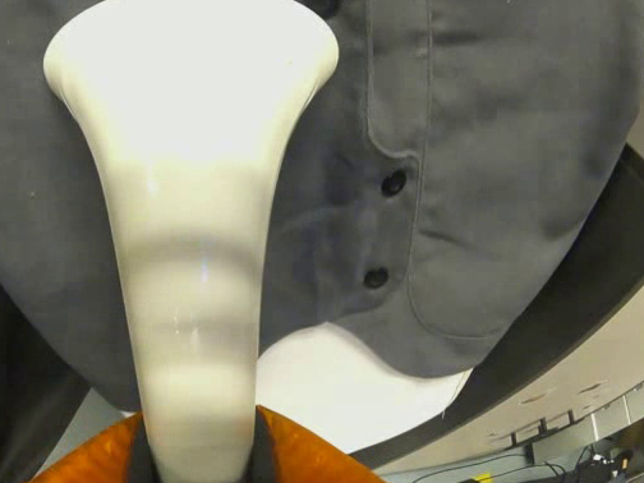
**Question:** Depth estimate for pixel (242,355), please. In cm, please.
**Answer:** 11.6 cm from the camera.

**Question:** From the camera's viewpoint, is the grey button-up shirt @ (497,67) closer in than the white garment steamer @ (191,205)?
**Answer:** No.

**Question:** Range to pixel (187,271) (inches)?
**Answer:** Somewhere near 4.4 in.

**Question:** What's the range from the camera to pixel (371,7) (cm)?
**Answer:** It's roughly 17.6 cm from the lens.

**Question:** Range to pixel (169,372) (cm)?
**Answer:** Roughly 10.6 cm.

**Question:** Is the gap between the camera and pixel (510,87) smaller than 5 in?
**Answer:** No.

